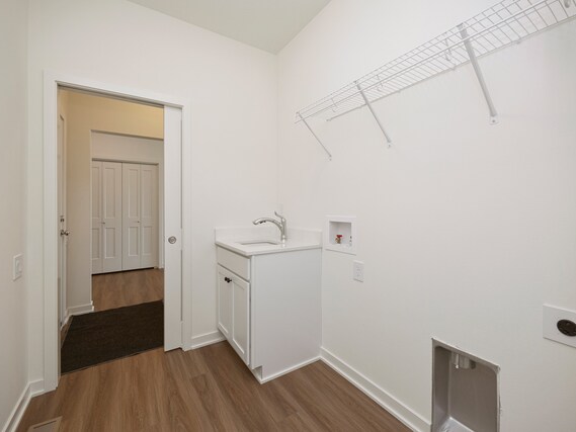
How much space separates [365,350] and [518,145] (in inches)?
54.0

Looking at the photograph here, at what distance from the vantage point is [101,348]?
6.82 ft

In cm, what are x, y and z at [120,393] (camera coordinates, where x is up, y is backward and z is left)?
(-112, -160, 105)

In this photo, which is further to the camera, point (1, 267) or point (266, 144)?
point (266, 144)

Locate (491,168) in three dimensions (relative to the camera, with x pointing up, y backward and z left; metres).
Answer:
(0.20, -1.10, -0.86)

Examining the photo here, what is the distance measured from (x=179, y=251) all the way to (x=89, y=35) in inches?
64.8

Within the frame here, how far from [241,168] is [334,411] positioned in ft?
6.28

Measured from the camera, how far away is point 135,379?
1.72 m

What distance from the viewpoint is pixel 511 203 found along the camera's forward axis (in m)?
1.05

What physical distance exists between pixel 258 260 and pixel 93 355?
1582mm

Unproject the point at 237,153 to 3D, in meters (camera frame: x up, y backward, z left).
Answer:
(0.57, -2.31, 0.46)

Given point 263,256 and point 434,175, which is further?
point 263,256

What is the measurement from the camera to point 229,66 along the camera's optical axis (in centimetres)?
228

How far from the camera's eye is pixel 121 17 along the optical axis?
1.85 m

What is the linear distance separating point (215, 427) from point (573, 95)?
83.4 inches

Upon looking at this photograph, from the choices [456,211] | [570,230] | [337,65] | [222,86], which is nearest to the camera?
[570,230]

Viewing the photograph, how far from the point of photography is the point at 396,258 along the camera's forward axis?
148 cm

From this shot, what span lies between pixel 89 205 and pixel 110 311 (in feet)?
3.93

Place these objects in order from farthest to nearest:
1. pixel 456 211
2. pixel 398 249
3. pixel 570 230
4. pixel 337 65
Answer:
1. pixel 337 65
2. pixel 398 249
3. pixel 456 211
4. pixel 570 230

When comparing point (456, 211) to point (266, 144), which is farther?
point (266, 144)

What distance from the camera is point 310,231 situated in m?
2.09

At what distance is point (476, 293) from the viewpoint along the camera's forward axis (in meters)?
1.16

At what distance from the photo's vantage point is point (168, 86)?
2.01m
